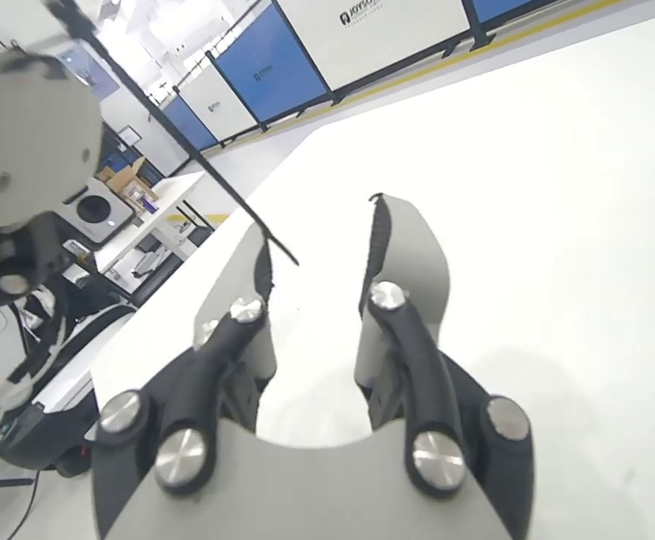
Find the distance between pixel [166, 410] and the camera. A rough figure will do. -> 7 centimetres from the camera.
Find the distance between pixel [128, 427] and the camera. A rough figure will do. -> 7 centimetres from the camera.
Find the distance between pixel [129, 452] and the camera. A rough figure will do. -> 7 centimetres from the camera.
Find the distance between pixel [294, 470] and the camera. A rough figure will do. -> 6 centimetres from the camera.
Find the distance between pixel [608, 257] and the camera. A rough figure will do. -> 18 centimetres from the camera.
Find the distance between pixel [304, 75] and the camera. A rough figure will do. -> 250 centimetres from the camera.
